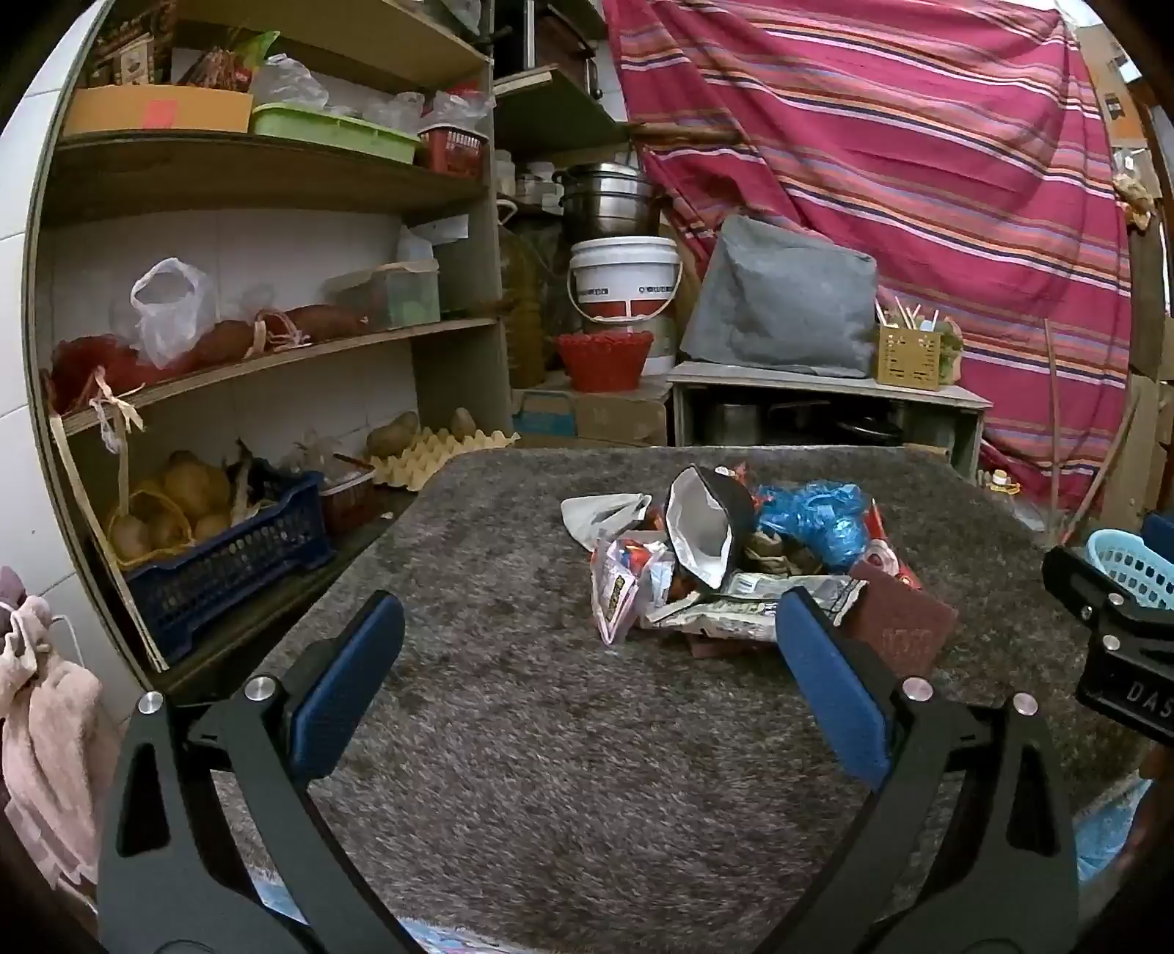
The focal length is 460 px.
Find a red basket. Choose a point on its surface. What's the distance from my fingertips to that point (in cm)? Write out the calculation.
Where the fingertips would meet: at (586, 587), depth ~ 13.1 cm
Red basket: at (602, 359), depth ~ 95.2 cm
Ahead = object depth - fingertip depth = 95.2 - 13.1 = 82.1 cm
Right of the fingertips ~ 3.2 cm
Down from the fingertips ~ -26.7 cm
Straight-line distance = sqrt(ahead**2 + right**2 + down**2) = sqrt(82.1**2 + 3.2**2 + (-26.7)**2) = 86.4 cm
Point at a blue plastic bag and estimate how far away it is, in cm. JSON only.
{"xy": [814, 514], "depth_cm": 28.5}
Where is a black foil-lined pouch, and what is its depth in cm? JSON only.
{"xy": [707, 525], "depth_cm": 28.5}
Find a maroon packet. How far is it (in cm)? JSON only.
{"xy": [906, 623], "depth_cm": 21.5}
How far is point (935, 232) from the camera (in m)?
0.880
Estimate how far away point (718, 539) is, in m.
0.283
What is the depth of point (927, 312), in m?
0.973
